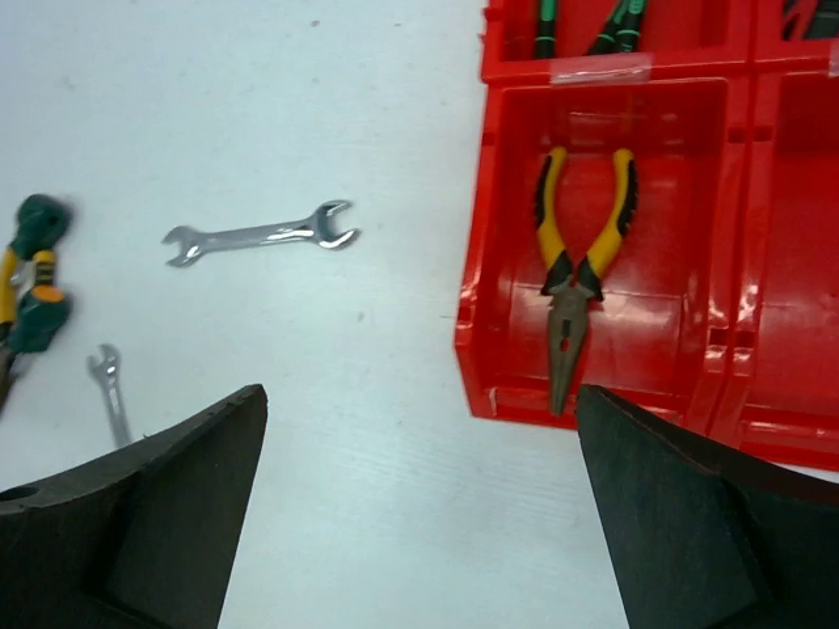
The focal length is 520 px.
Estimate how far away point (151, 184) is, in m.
0.432
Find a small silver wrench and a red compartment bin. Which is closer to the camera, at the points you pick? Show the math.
Small silver wrench: at (102, 370), depth ≈ 42.8 cm
Red compartment bin: at (660, 330), depth ≈ 29.0 cm
Depths: 29.0 < 42.8
Closer: red compartment bin
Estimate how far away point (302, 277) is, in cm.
37.5
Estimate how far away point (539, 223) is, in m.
0.297
